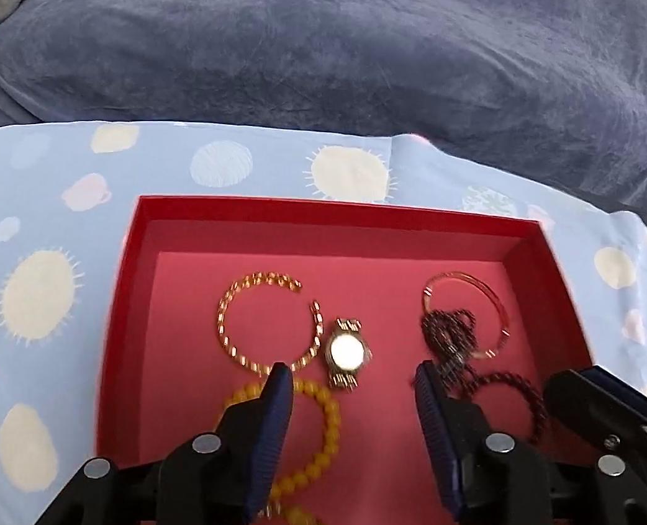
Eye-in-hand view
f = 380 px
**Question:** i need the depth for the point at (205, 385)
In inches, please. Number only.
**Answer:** 7.1

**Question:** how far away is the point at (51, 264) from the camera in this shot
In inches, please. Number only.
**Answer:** 7.9

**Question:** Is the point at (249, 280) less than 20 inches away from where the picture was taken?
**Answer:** yes

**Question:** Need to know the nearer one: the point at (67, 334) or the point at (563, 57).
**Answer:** point at (67, 334)

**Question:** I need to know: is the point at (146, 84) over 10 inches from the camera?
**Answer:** yes

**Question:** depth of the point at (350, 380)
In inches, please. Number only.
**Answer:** 7.4

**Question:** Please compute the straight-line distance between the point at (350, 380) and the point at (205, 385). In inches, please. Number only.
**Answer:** 2.9

